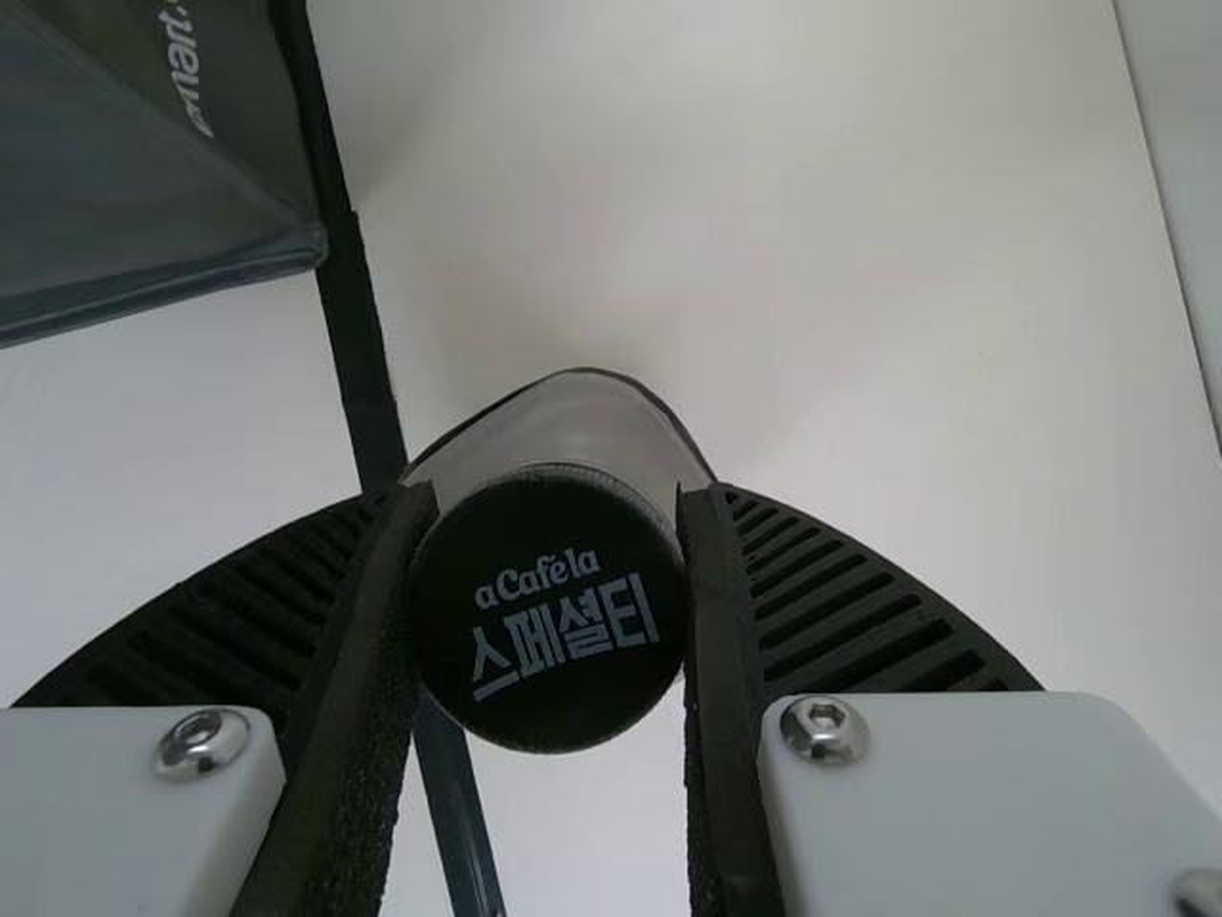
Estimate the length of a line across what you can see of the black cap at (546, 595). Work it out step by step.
Real size ≈ 3.9 cm
Endpoints: (540, 466), (554, 749)
Apparent size = √((554 - 540)² + (749 - 466)²) = 283 px
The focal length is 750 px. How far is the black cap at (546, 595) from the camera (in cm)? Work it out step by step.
Distance from the camera = focal length × real size / apparent size = 750 × 3.9 / 283 = 10.3 cm
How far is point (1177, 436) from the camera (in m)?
0.28
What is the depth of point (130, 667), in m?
0.08
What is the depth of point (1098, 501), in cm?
28.0
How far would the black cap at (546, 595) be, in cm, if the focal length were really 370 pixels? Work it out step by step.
Distance from the camera = focal length × real size / apparent size = 370 × 3.9 / 283 = 5.1 cm
